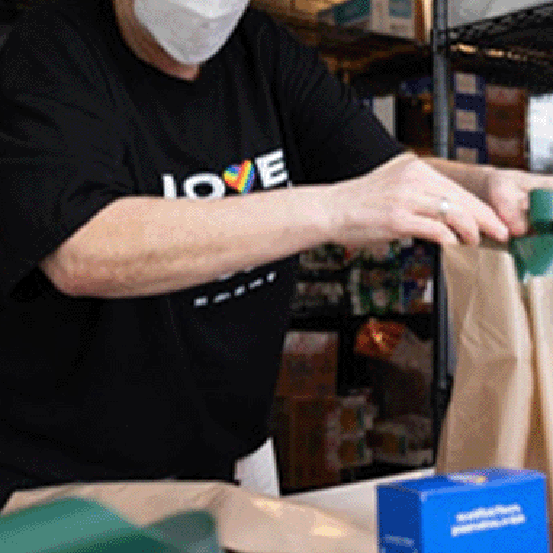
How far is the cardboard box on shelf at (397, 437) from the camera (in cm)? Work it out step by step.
Edge pixels: (369, 440), (431, 440)
Physical span ≈ 22.5 cm
Apparent span = 431 − 369 = 62 px
Focal length ≈ 1010 px
Depth = focal length × physical span ÷ apparent span = 1010 × 22.5 ÷ 62 = 366.5 cm
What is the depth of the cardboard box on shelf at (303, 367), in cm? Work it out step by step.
Edge pixels: (304, 330), (304, 396)
Physical span ≈ 23.2 cm
Apparent span = 396 − 330 = 66 px
Depth = focal length × physical span ÷ apparent span = 1010 × 23.2 ÷ 66 = 355.0 cm
